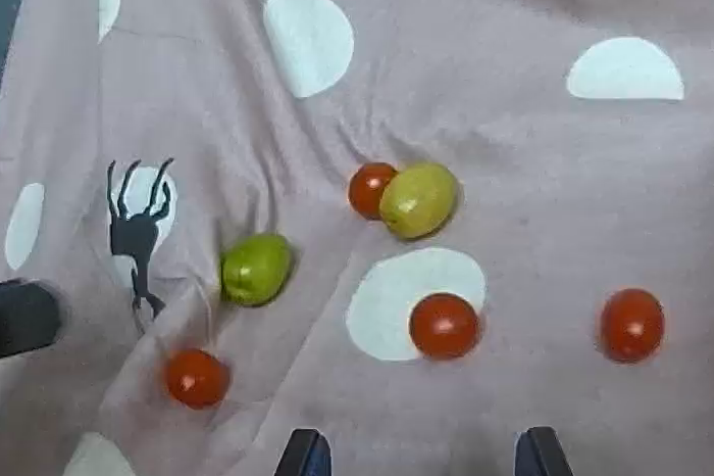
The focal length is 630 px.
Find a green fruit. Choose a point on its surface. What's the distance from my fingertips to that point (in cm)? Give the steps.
Where the fingertips would meet: at (433, 455), depth ≈ 12.9 cm
Green fruit: at (258, 267), depth ≈ 31.7 cm
Ahead = object depth - fingertip depth = 31.7 - 12.9 = 18.8 cm
Right of the fingertips ≈ -8.9 cm
Down from the fingertips ≈ -4.5 cm
Straight-line distance = √(ahead² + right² + down²) = √(18.8² + (-8.9)² + (-4.5)²) = 21.3 cm
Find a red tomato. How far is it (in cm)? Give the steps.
Pixel: (445, 326)
Edge pixels: (410, 330), (478, 321)
Apparent size = √((478 - 410)² + (330 - 321)²) = 69 px
Actual size ≈ 2.8 cm
Distance from the camera = focal length · actual size / apparent size = 630 · 2.8 / 69 = 25.6 cm
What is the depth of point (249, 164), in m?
0.357
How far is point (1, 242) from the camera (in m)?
0.432
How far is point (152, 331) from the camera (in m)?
0.284
